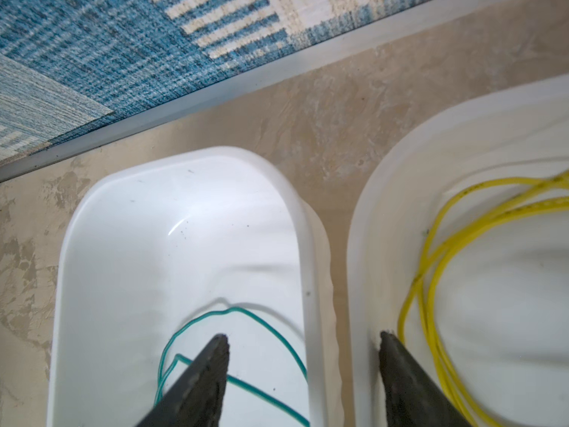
[INFO] point [155, 371] distance from viewpoint: 8 in
[INFO] point [53, 212] distance from viewpoint: 12 in
[INFO] point [253, 227] distance from viewpoint: 7 in
[INFO] point [253, 47] distance from viewpoint: 8 in
[INFO] point [486, 264] distance from viewpoint: 5 in
[INFO] point [208, 42] distance from viewpoint: 8 in
[INFO] point [390, 362] to point [253, 47] straight line: 9 in
[INFO] point [390, 362] camera distance: 3 in
